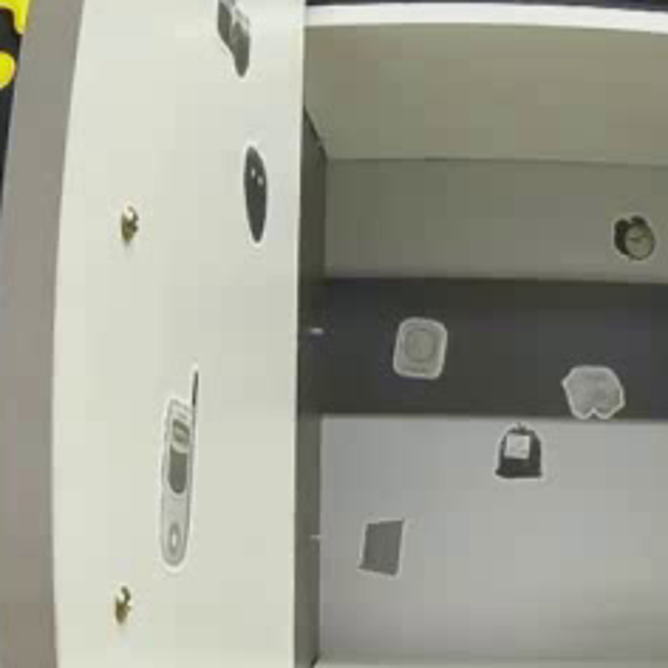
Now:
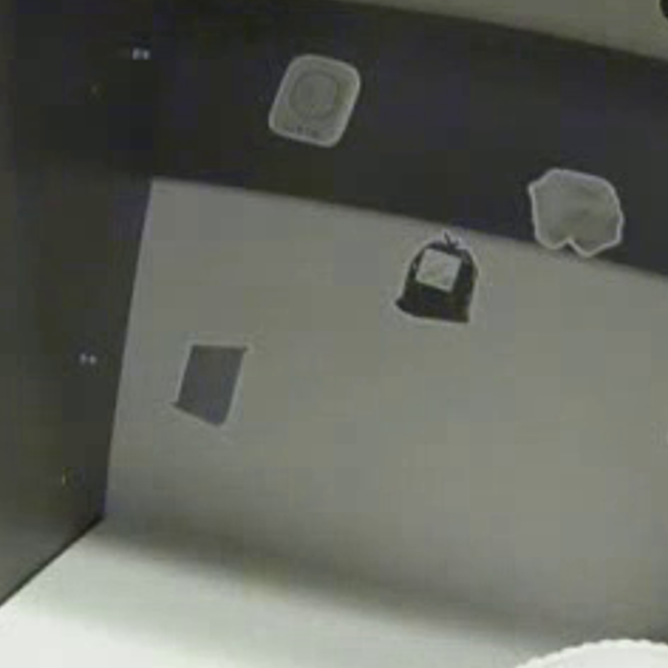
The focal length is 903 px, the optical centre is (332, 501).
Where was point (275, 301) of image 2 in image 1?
[418, 485]
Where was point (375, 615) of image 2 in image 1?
out of view
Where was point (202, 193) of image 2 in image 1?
[357, 422]
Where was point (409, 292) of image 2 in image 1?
[502, 464]
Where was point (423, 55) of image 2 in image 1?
[478, 306]
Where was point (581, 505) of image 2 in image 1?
[641, 574]
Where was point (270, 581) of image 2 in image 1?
[453, 665]
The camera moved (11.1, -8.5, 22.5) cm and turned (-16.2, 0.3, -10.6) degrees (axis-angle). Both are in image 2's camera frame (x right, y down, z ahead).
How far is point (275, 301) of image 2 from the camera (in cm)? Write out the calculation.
Same point in image 1: (418, 485)
Lens distortion: too large to triangulate
Depth ≈ 42.5 cm
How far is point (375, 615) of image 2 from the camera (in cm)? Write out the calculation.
Same point in image 1: out of view, so can't triangulate
Depth ≈ 45.4 cm
